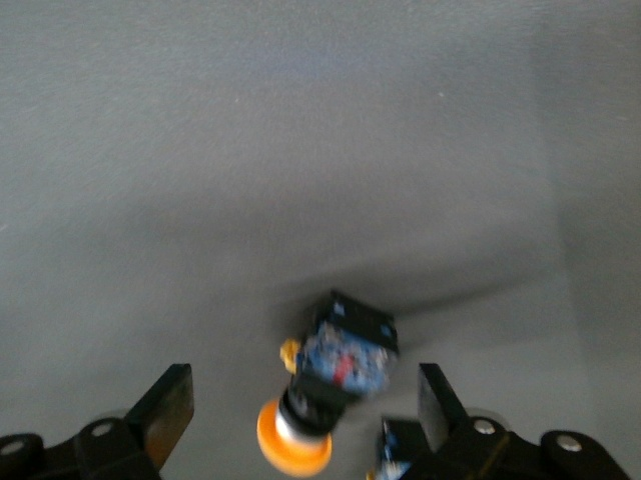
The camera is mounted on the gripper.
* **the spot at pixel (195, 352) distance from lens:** 7.7 in
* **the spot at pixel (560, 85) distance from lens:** 5.3 in
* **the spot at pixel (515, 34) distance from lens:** 5.1 in
